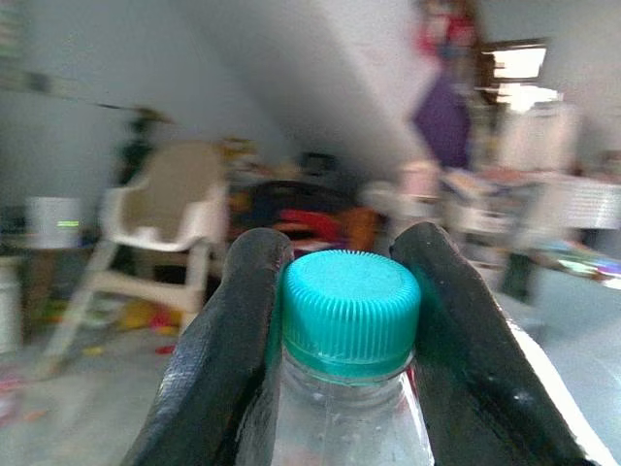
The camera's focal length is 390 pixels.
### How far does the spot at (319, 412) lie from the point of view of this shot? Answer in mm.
I'd estimate 83 mm.

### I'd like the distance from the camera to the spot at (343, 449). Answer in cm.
Its depth is about 8.6 cm.

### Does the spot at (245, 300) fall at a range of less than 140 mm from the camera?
yes

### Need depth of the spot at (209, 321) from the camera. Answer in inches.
2.6 in from the camera.

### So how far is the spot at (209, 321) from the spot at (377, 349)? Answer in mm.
I get 31 mm.

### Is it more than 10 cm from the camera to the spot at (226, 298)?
no

